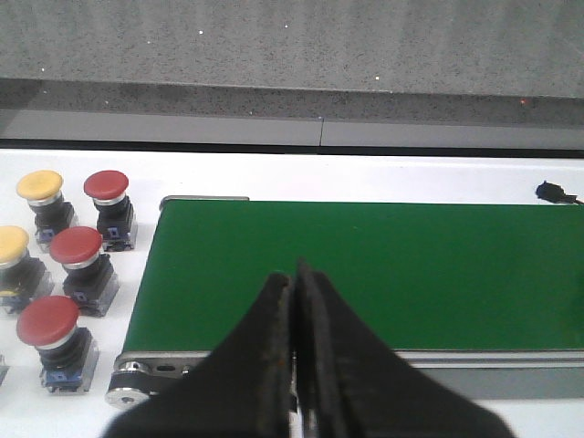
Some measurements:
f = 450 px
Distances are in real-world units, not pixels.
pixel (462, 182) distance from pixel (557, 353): 28.0 cm
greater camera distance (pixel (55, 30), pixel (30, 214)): pixel (55, 30)
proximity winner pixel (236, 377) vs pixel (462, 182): pixel (236, 377)
